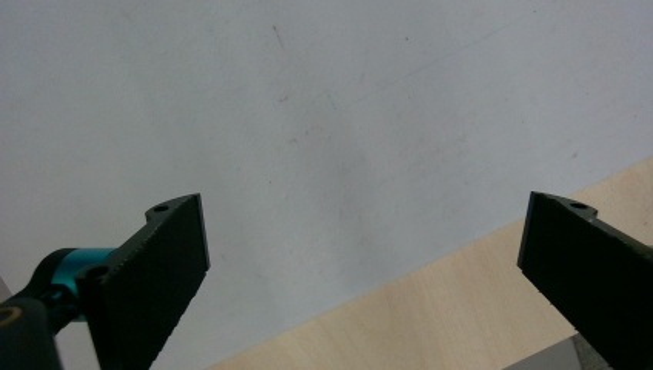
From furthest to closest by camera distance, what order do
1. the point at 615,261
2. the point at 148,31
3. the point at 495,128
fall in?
the point at 495,128 → the point at 148,31 → the point at 615,261

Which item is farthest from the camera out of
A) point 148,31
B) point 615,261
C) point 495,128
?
point 495,128

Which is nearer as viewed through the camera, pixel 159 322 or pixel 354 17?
pixel 159 322

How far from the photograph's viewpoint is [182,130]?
0.706 ft

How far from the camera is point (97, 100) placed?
0.209 m

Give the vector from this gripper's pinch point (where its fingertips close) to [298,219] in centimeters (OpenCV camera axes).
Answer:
(-2.8, 1.5, 11.7)

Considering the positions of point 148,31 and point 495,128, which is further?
point 495,128

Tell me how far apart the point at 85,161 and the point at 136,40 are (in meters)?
0.083

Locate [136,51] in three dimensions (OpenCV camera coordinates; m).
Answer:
(-0.117, -0.083, 0.206)

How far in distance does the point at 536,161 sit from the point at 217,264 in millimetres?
234

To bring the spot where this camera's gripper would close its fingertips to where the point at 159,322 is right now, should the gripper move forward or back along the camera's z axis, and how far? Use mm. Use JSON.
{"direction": "back", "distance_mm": 41}

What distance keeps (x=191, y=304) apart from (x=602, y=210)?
312mm

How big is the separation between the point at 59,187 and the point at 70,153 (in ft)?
0.077

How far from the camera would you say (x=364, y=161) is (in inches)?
8.93

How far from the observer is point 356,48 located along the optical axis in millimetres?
216

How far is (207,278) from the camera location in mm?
230

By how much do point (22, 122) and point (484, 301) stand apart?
34.2 centimetres

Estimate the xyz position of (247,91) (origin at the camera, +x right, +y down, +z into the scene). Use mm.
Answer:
(-50, -61, 215)

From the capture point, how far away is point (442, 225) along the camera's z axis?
0.237m

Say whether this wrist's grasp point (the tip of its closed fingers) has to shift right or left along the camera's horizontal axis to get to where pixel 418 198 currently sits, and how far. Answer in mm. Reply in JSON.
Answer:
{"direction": "right", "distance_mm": 56}

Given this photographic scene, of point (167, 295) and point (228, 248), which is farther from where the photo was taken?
point (228, 248)

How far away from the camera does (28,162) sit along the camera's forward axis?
0.211 meters

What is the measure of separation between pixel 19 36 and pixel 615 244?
0.969ft

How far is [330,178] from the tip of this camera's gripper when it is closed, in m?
0.115

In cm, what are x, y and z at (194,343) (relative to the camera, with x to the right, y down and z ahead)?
(-9.2, 11.1, 23.6)

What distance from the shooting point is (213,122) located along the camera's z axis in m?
0.216

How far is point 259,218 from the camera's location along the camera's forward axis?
0.227 meters
